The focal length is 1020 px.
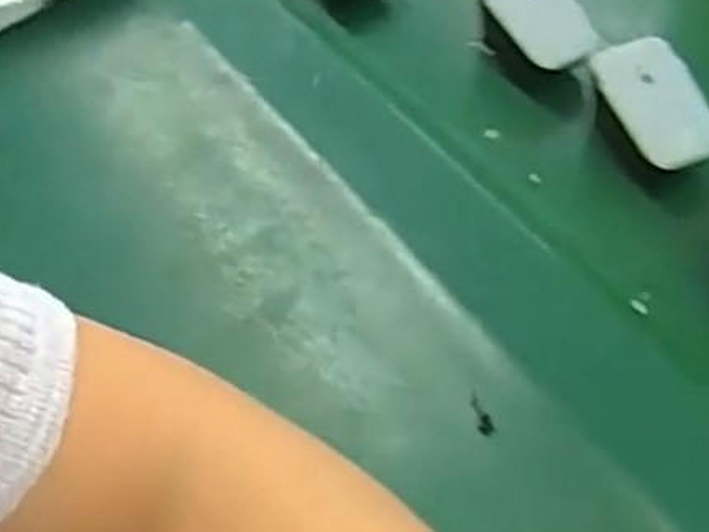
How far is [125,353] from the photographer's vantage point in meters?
0.283

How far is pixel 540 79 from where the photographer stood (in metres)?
0.524

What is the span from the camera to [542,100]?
0.528 m

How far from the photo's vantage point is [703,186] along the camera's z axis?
0.466 m

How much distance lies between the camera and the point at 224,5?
1.975ft

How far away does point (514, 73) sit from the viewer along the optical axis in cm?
53.1

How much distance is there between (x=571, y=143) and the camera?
1.669ft

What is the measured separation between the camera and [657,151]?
46.9cm

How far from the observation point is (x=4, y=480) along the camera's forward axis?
244mm
